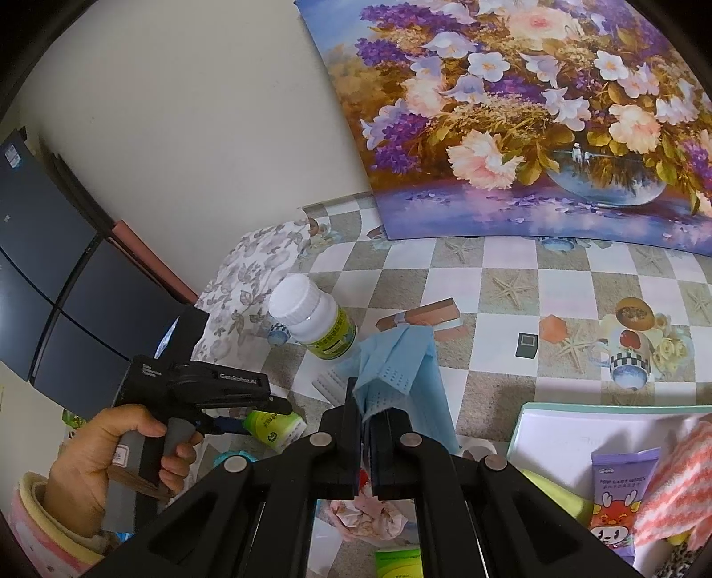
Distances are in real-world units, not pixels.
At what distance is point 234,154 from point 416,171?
42.2 centimetres

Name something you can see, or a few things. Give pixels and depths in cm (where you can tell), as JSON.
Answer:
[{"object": "light blue face mask", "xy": [401, 369]}, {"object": "box", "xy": [574, 427], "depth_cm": 16.0}, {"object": "striped cloth", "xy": [672, 480]}]

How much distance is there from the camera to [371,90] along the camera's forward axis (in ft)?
0.797

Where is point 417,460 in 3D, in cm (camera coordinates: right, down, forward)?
(1.6, 4.3, 7.0)

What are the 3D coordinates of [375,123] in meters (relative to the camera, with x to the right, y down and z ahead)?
(0.017, -0.232, 0.274)

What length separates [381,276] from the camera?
36.0cm

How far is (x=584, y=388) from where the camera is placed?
6.85 inches

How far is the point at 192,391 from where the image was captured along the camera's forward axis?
189mm

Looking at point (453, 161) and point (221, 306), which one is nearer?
point (453, 161)

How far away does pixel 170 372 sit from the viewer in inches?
7.15

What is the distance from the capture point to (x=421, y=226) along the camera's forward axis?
35.0 cm

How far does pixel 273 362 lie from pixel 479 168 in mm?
360

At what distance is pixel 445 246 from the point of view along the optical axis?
0.337m

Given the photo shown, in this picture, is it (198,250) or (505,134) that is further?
(198,250)

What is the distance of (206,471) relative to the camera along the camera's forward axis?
30.2 cm

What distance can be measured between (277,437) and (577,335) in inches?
12.66

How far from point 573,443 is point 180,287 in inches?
66.91

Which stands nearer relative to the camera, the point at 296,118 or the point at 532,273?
the point at 532,273
